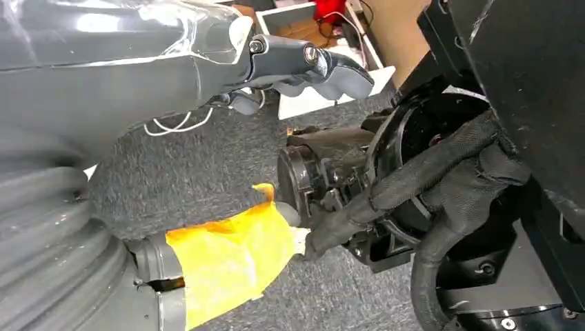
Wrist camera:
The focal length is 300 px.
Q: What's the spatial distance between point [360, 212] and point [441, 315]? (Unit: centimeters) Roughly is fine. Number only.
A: 8
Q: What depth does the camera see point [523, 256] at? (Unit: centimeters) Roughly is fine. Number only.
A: 16
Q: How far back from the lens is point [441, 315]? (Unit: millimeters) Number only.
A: 181
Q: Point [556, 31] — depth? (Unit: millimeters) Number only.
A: 81
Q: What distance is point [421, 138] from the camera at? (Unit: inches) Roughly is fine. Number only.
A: 8
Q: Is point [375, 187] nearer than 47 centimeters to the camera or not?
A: yes
